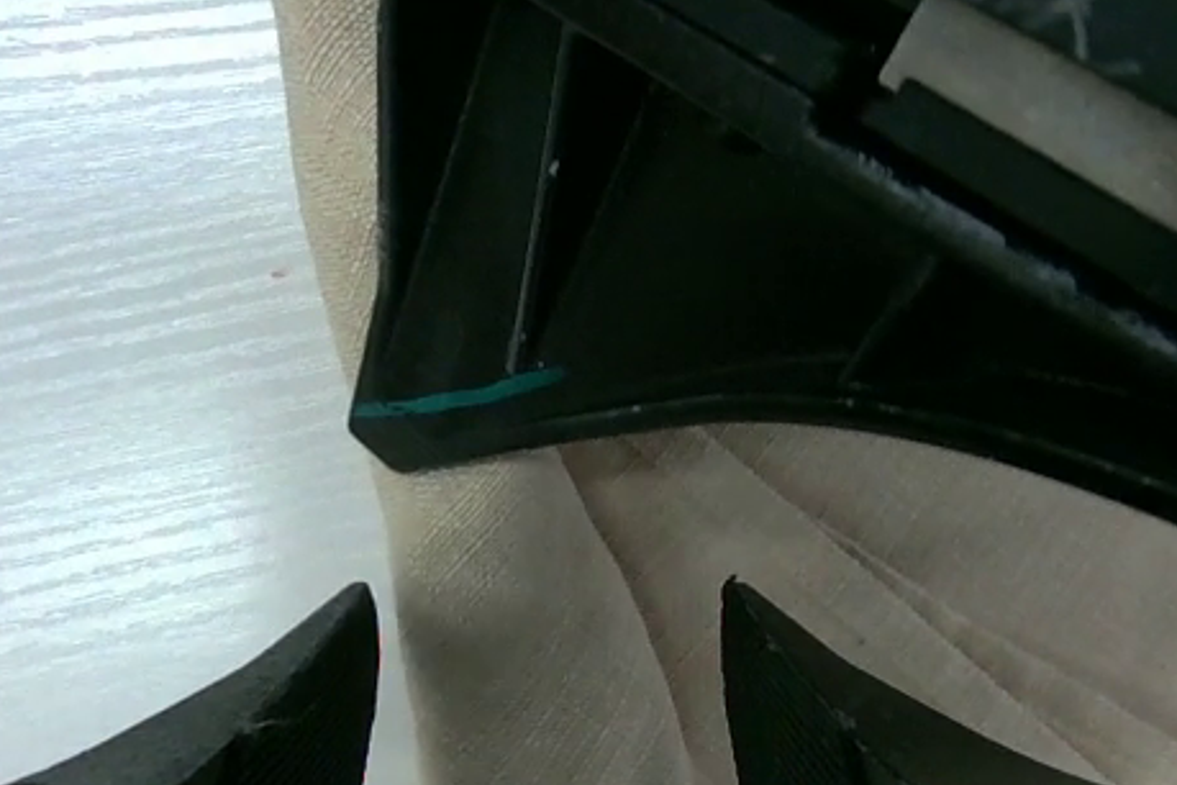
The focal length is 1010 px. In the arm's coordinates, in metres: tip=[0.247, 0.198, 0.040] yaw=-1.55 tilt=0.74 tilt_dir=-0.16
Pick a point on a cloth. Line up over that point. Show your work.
Cloth: pixel (1111, 645)
Going straight down, the gripper lands at: (534, 589)
Offset right in the image ≈ 0.122 m
Offset up in the image ≈ -0.024 m
Image right, in the arm's axes = (cos(yaw), sin(yaw)) = (cos(-1.55), sin(-1.55)) = (0.021, -1.000)
Image up, in the arm's axes = (-sin(yaw), cos(yaw)) = (1.000, 0.021)
Move = offset right × image right + offset up × image up = 0.122 × (0.021, -1.000) + (-0.024) × (1.000, 0.021) = (-0.021, -0.123) m
Goal = tip + move = (0.247, 0.198) + (-0.021, -0.123) = (0.226, 0.075) m
Distance to move = √((-0.021)² + (-0.123)²) = 0.125 m
Already lined up (within 0.02 m)? 0.125 ≥ 0.02, so no
